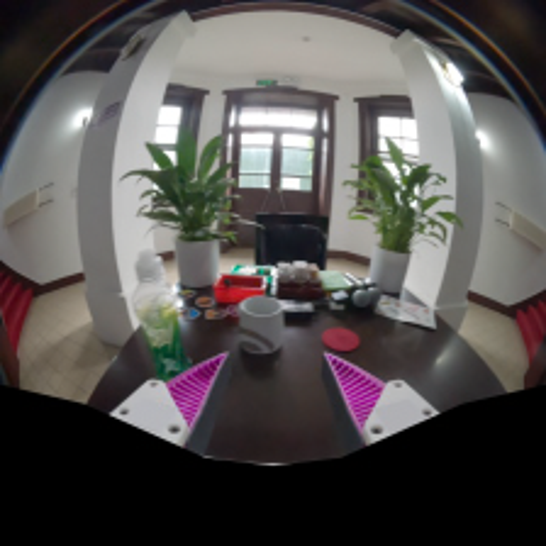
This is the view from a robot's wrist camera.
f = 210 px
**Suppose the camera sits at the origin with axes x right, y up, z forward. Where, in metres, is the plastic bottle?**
-0.148, -0.039, 0.232

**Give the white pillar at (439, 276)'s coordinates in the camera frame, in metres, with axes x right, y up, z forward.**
0.848, -0.025, 0.841

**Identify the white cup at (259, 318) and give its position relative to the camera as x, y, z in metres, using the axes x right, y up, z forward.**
-0.023, -0.071, 0.320

